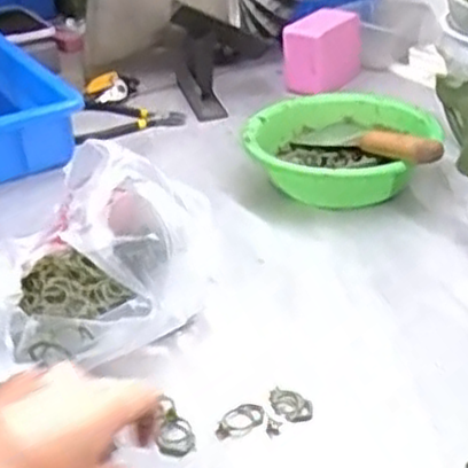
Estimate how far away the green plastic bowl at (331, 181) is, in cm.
87.6
